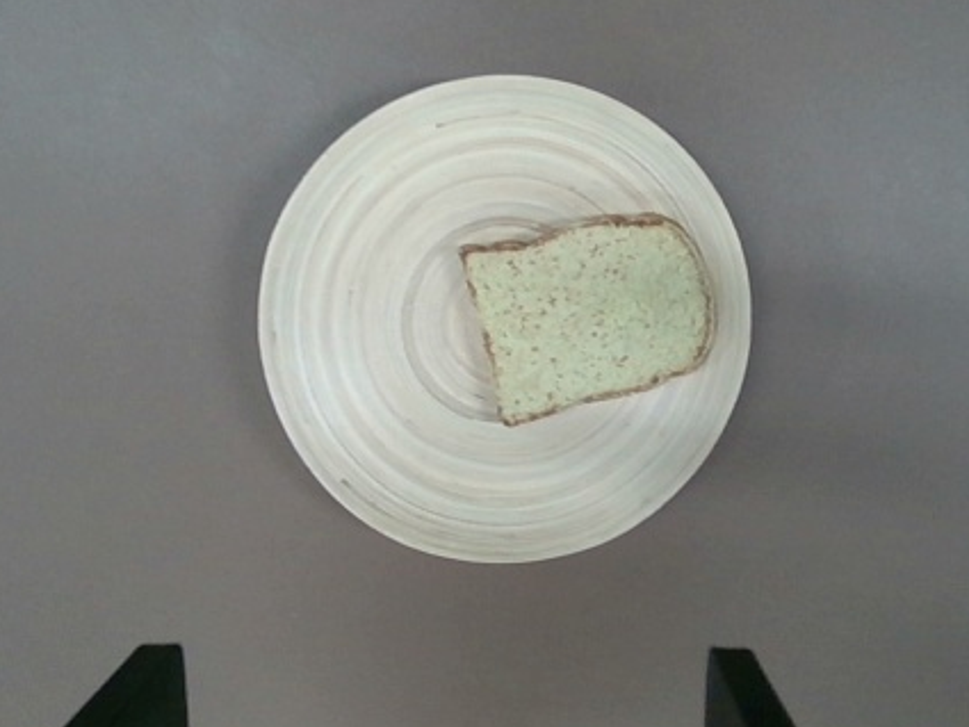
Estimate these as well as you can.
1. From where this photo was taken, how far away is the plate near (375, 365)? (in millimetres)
It's 561 mm away.
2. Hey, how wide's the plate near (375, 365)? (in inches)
About 11.7 in, judging by the image.
